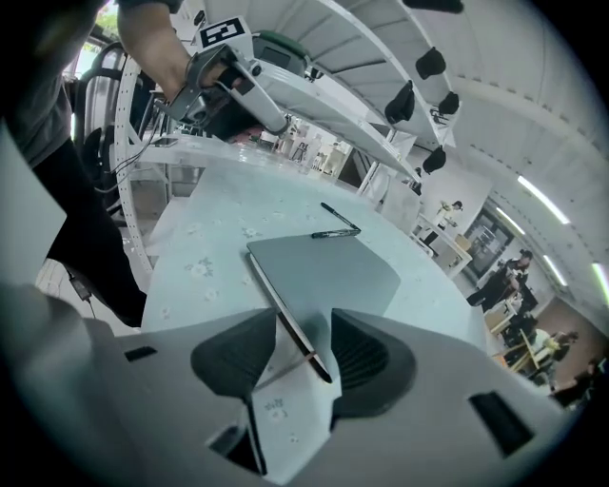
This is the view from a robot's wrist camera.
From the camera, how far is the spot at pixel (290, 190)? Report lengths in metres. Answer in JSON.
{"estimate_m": 0.409}
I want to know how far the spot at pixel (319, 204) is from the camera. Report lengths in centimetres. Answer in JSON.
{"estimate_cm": 41.1}
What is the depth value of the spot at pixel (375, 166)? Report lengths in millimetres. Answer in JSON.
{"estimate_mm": 1517}
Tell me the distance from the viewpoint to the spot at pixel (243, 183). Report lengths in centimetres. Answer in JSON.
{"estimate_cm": 32.6}
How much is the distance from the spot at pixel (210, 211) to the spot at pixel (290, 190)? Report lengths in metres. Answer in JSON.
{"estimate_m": 0.259}
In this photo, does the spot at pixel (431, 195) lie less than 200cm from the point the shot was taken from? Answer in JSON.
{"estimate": false}
